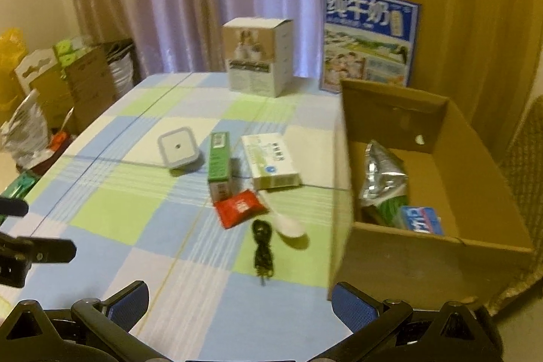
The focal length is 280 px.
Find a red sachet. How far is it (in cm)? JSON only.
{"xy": [239, 208], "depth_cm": 39.2}
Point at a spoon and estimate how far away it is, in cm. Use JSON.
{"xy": [285, 225], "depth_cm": 37.3}
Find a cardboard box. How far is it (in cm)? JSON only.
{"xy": [258, 45], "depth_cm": 55.8}
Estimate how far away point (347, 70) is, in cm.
58.2
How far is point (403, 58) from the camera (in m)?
0.47
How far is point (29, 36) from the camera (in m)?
1.21
